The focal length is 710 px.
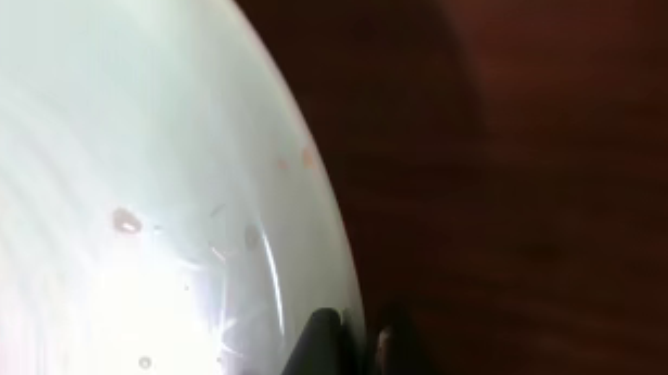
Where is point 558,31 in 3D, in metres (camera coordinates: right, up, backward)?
(0.048, 0.033, -0.146)

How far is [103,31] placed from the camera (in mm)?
124

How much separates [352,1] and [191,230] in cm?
6.0

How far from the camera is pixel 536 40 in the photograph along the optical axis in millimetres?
146

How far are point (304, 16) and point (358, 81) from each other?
0.018m

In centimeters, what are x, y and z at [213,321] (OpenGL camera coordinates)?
(-2.1, -2.3, -12.6)

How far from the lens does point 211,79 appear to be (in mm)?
126

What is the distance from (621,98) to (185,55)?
0.089 meters

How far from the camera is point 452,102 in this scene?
0.477ft

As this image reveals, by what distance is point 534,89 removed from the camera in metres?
0.145

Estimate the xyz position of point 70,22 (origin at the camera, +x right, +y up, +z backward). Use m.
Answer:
(-0.047, 0.030, -0.123)

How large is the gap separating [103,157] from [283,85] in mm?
38

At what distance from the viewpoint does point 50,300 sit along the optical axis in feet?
0.421

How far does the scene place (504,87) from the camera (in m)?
0.145

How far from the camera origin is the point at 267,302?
12.6cm

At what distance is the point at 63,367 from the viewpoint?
12.9 cm

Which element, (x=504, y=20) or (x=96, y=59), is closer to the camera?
(x=96, y=59)

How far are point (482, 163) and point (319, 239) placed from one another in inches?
1.50
